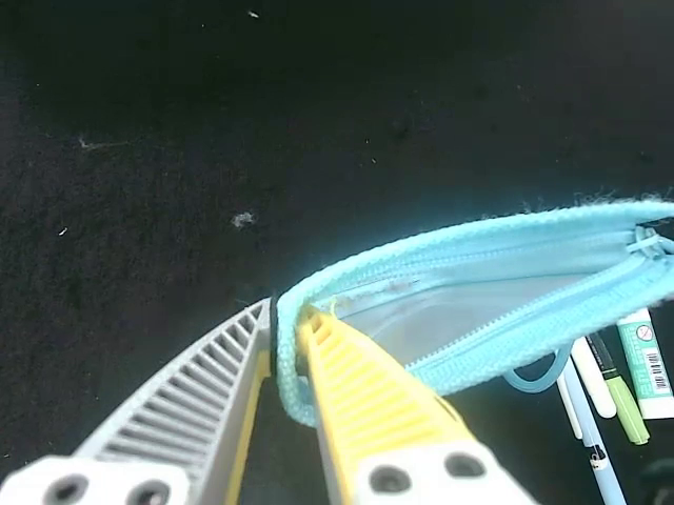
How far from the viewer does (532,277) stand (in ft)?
0.580

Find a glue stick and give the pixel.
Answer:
(648, 363)
